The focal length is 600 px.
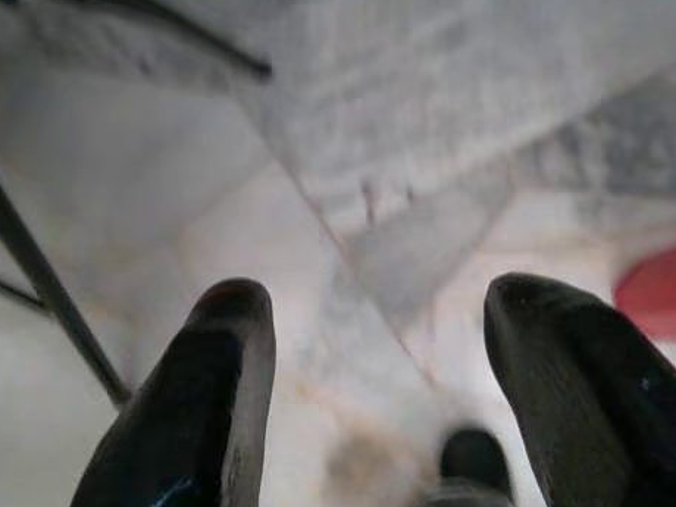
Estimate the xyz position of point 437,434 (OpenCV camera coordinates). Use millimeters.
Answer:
(104, 191, 636)

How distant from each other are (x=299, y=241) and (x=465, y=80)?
26.3cm

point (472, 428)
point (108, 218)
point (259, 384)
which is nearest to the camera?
point (259, 384)

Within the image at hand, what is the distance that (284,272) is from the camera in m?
0.697

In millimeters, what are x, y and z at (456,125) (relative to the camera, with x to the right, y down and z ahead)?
(132, -143, 676)

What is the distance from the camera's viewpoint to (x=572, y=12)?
0.666 m

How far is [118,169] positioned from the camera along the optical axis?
2.664ft

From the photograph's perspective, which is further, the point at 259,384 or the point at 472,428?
the point at 472,428

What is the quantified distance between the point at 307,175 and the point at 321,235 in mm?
74

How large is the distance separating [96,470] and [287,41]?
0.734m

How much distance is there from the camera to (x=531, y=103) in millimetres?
664

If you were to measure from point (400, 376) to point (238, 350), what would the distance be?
595mm

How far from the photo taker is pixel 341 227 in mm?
687

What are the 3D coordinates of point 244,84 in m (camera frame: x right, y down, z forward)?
(-0.118, -0.212, 0.750)

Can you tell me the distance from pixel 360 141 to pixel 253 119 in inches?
5.60

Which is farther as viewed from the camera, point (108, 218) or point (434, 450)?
point (108, 218)

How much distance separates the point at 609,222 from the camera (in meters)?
0.638

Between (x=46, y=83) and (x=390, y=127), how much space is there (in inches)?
20.38

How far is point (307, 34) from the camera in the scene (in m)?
0.728

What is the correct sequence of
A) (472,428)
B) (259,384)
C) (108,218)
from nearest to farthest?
1. (259,384)
2. (472,428)
3. (108,218)

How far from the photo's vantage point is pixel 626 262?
24.77 inches

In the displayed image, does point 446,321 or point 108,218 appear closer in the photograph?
point 446,321

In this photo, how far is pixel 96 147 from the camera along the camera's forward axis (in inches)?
32.49
